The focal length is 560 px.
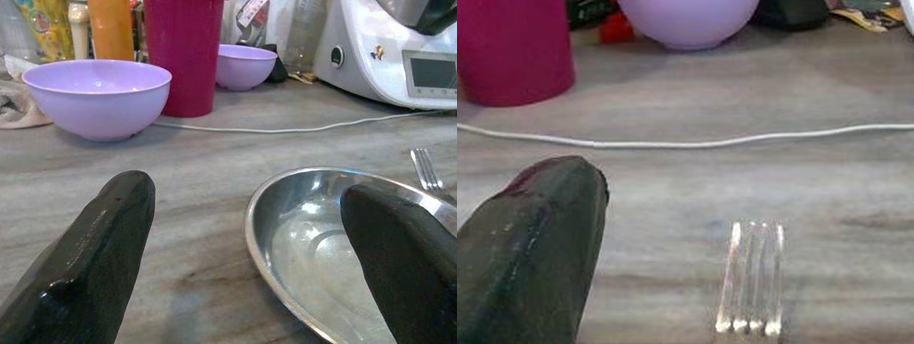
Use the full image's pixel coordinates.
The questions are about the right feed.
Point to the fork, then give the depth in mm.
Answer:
[744, 339], 207 mm

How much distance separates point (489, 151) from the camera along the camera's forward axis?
36.3 cm

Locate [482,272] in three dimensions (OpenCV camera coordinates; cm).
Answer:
(-2.3, 1.1, 6.5)

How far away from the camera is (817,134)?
341 millimetres

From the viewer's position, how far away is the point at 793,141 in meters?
0.34

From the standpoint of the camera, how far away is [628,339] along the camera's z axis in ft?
0.70

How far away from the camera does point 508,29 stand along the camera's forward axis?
1.302 feet

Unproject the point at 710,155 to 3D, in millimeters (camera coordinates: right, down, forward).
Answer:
(16, -10, 335)

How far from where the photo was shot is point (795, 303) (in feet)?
0.73

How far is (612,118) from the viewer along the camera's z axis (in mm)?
394

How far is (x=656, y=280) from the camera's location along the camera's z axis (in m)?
0.24

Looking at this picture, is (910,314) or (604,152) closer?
(910,314)

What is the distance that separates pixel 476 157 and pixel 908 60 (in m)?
0.34

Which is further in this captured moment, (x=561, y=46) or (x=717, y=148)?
(x=561, y=46)

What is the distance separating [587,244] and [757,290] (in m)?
0.15

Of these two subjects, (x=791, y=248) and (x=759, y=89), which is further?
(x=759, y=89)

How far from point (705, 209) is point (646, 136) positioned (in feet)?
0.31

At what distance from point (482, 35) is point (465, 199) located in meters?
0.14
